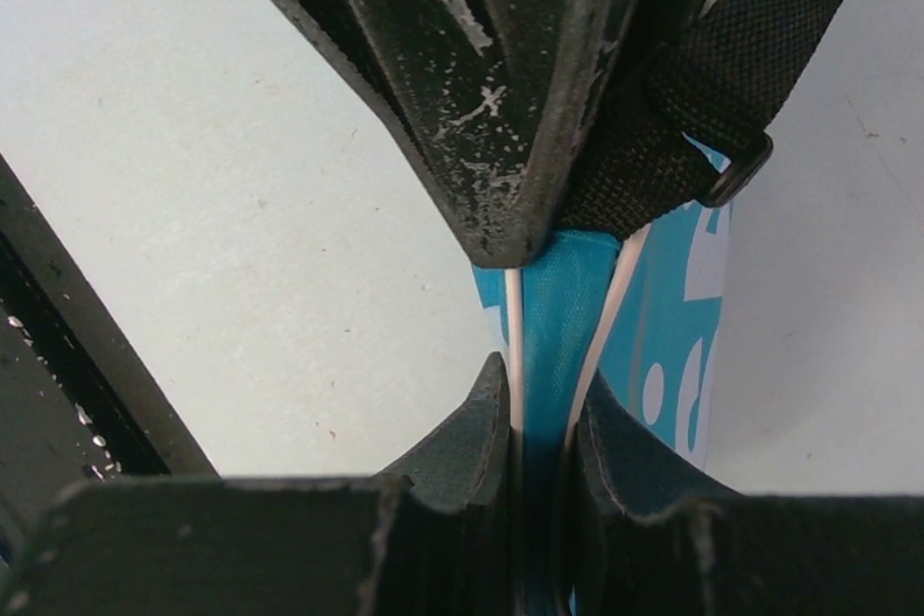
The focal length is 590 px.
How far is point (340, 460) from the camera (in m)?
0.294
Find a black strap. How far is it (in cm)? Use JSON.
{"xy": [709, 92], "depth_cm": 8.8}
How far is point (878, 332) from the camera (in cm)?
33.8
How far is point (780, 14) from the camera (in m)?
0.088
